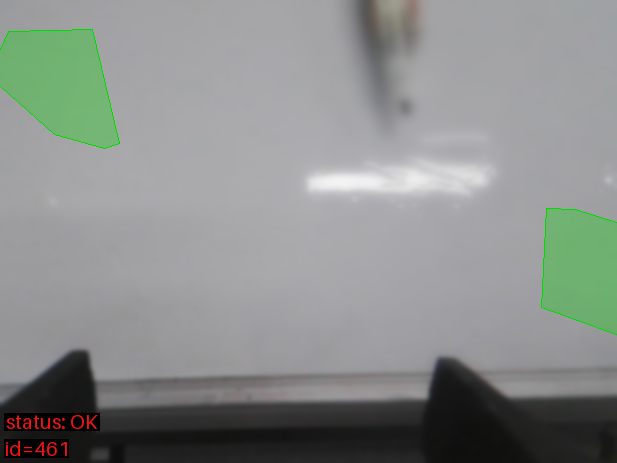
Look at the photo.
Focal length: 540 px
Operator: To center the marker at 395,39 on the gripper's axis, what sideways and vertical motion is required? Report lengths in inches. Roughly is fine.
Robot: 3 in to the right / 3 in up.
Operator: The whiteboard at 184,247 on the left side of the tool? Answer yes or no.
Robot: Yes.
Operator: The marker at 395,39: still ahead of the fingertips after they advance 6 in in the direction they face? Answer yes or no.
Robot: Yes.
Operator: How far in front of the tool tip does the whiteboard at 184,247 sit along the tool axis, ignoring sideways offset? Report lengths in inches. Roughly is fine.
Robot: Around 9 in.
